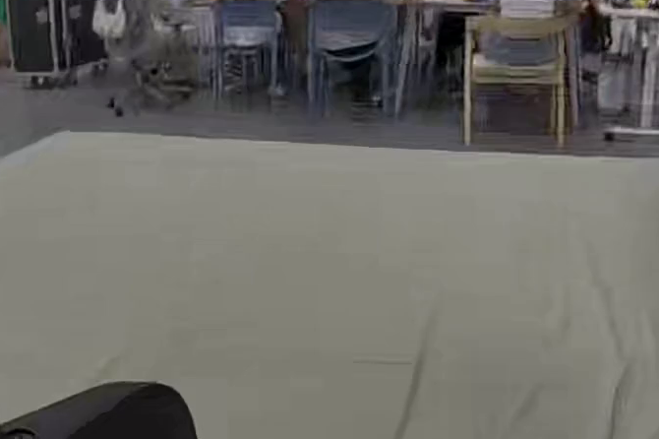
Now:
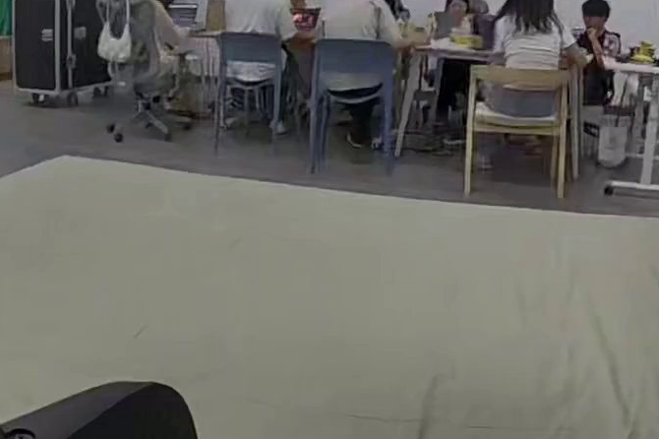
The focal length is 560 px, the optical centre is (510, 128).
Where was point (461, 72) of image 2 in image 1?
[458, 25]
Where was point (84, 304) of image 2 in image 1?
[87, 272]
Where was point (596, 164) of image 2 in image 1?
[596, 112]
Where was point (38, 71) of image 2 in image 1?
[36, 53]
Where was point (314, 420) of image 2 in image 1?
[312, 368]
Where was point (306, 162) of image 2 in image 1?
[306, 124]
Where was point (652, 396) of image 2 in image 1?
[648, 332]
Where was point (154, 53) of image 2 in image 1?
[150, 26]
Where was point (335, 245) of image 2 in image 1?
[333, 199]
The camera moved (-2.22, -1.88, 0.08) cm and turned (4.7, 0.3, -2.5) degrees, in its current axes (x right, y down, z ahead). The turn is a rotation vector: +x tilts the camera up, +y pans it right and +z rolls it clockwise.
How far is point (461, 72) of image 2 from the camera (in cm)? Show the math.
Same point in image 1: (458, 25)
Lens distortion: small
Without the rotation = (458, 25) rotated by (-4.7, -0.3, 2.5) degrees = (459, 70)
Parallax in x = 459 - 461 = -2 px, too small to triangulate
Estimated depth ≈ 457.3 cm
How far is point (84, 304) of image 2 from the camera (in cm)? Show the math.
Same point in image 1: (87, 272)
Lens distortion: too large to triangulate
Estimated depth ≈ 71.2 cm
